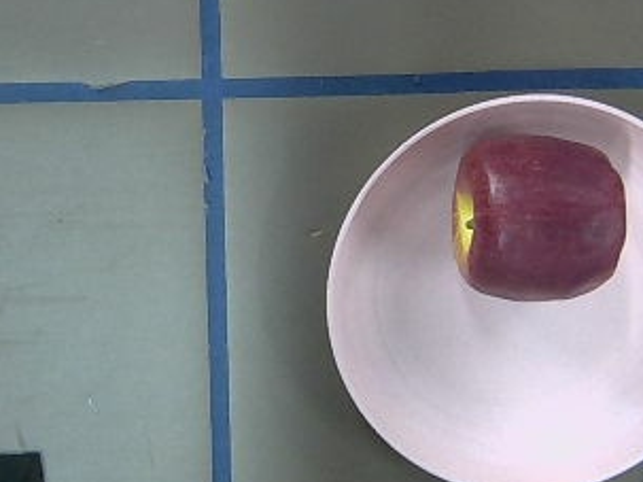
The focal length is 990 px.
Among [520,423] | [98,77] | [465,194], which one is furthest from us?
[520,423]

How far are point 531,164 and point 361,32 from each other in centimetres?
11.1

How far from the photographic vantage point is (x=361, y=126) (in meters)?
0.489

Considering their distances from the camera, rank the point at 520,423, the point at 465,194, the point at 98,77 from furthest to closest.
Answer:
the point at 520,423, the point at 98,77, the point at 465,194

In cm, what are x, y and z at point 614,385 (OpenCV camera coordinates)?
(14.7, 7.3, 50.8)

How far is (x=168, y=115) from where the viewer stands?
0.484 metres

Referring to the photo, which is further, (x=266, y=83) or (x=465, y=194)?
(x=266, y=83)

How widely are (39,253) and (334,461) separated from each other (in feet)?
0.608

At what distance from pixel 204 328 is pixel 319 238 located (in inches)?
2.91

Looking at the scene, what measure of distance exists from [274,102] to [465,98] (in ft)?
0.306

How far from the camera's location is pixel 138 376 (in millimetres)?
505

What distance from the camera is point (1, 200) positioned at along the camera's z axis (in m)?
0.487

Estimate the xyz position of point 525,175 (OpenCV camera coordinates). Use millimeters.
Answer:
(86, -28, 426)

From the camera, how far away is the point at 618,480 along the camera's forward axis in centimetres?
52.7

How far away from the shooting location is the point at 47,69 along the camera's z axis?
1.566 ft

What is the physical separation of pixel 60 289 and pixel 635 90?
301 mm

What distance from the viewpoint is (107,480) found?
0.514 meters

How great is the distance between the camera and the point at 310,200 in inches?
19.46

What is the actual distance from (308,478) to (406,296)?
0.362 ft

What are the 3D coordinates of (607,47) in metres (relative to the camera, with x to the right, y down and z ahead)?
(0.138, -0.094, 0.488)

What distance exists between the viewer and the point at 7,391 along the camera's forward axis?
1.652 feet

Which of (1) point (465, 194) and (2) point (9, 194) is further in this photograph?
(2) point (9, 194)

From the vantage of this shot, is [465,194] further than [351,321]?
No
